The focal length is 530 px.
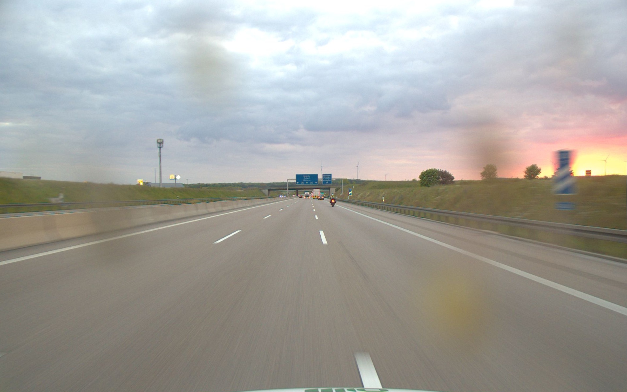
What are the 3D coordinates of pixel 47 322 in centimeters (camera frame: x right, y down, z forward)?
(-326, 149, 635)

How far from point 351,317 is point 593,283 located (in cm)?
540

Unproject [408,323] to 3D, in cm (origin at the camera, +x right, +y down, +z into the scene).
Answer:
(109, 151, 637)

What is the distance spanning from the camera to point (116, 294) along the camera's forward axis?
8.12m

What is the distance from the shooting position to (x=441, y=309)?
7234mm

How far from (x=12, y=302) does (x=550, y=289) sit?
8.36 m

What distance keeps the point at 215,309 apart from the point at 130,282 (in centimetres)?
286

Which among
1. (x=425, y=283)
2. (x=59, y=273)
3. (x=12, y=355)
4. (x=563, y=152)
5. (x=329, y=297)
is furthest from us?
(x=563, y=152)

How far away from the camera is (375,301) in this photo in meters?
7.74

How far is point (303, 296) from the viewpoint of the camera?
8.04 meters

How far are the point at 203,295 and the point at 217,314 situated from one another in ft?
4.43

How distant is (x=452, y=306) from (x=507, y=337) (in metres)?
1.71

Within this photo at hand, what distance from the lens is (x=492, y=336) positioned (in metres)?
5.84

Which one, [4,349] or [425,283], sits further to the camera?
[425,283]

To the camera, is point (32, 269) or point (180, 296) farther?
point (32, 269)

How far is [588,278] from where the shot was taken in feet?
33.2

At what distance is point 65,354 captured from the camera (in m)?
5.09

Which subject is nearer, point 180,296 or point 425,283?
point 180,296

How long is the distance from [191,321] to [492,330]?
356 cm

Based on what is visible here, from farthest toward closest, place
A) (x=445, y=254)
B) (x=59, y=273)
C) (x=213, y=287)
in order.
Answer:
(x=445, y=254) → (x=59, y=273) → (x=213, y=287)

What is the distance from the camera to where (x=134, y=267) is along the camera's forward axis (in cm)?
1113

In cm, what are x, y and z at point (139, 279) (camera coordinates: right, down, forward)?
(-324, 149, 951)

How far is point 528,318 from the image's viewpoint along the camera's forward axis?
6.79 m
